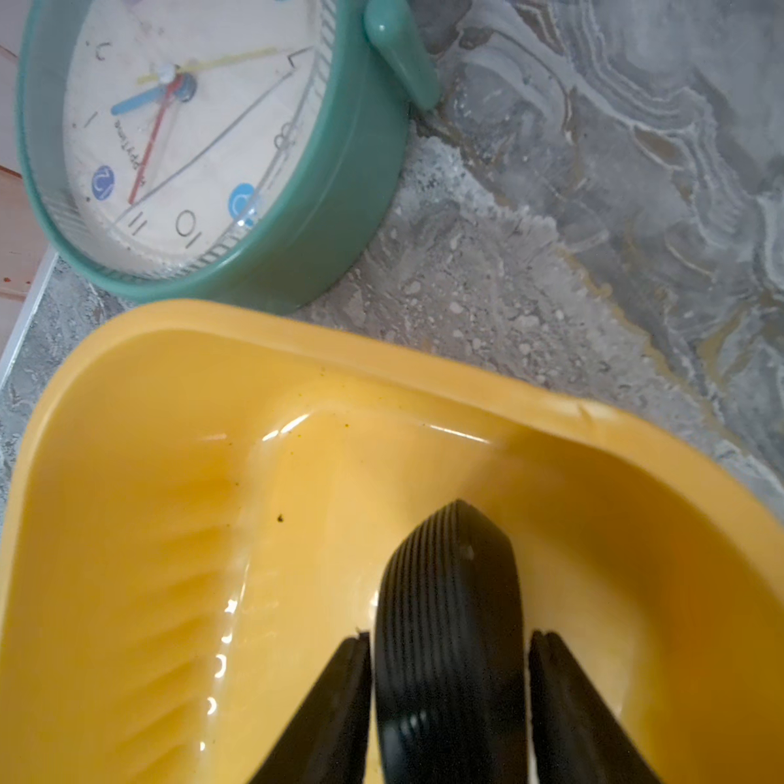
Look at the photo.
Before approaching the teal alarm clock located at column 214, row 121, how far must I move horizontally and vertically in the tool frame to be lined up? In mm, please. It's 67 mm to the left and 98 mm up in the gripper's frame.
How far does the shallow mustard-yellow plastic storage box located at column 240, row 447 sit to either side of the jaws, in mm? 71 mm to the left or so.
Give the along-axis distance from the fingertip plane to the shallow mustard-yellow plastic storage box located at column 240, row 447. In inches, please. About 2.5 in.
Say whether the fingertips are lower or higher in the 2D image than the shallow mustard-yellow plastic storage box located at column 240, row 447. In the 2D image, the fingertips appear lower than the shallow mustard-yellow plastic storage box located at column 240, row 447.
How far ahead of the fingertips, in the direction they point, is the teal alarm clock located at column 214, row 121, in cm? 8.4 cm from the fingertips.
